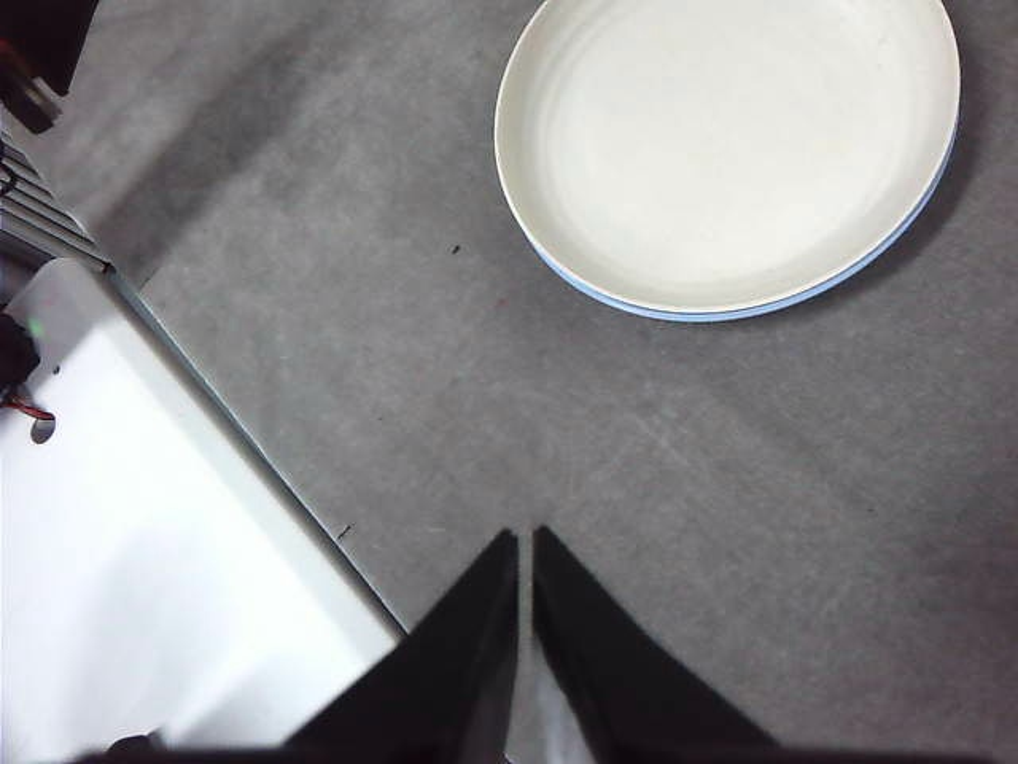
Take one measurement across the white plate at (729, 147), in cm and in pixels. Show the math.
True size ≈ 19.5 cm
Edges: (497, 160), (948, 160)
Apparent size = 948 − 497 = 451 px
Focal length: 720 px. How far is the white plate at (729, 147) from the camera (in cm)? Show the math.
Depth = focal length × true size ÷ apparent size = 720 × 19.5 ÷ 451 = 31.1 cm
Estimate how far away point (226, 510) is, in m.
0.381
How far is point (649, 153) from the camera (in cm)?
35.4
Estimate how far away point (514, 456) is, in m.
0.341
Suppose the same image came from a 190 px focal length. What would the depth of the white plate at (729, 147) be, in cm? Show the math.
Depth = focal length × true size ÷ apparent size = 190 × 19.5 ÷ 451 = 8.2 cm
